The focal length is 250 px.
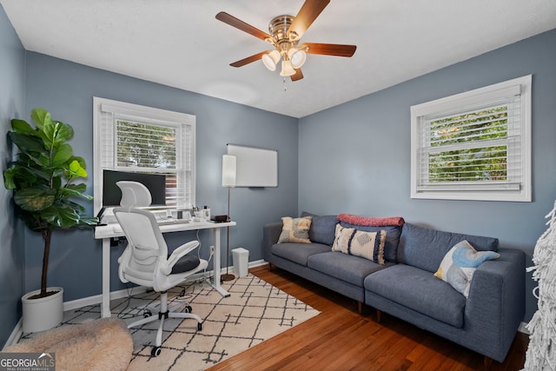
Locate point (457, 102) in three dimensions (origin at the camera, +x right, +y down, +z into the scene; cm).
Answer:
(189, -88, 259)

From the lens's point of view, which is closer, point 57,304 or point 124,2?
point 124,2

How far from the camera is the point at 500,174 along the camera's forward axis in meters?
2.34

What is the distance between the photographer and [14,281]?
2057 mm

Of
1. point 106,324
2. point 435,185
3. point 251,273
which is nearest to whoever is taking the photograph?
point 106,324

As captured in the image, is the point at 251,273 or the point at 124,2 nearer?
the point at 124,2

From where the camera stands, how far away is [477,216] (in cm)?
245

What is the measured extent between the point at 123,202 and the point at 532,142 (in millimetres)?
3641

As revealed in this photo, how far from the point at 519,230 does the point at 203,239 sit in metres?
3.45

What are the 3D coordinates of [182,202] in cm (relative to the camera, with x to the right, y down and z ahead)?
(-129, 23, 333)

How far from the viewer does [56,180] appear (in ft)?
7.29

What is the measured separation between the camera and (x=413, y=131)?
2.95 m

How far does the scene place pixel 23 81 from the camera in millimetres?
2316

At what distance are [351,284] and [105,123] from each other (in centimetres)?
319

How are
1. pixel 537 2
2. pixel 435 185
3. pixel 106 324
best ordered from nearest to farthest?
pixel 537 2 → pixel 106 324 → pixel 435 185

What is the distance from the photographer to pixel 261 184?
13.3 ft

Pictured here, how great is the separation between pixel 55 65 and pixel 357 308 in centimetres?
399

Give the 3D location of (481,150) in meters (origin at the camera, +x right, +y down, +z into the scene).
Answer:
(2.05, -0.35, 2.48)

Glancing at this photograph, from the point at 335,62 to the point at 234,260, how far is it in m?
2.82

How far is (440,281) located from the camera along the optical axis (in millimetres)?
2098

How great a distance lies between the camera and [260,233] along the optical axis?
159 inches

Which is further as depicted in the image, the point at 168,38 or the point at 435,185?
the point at 435,185

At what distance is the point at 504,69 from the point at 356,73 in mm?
1331
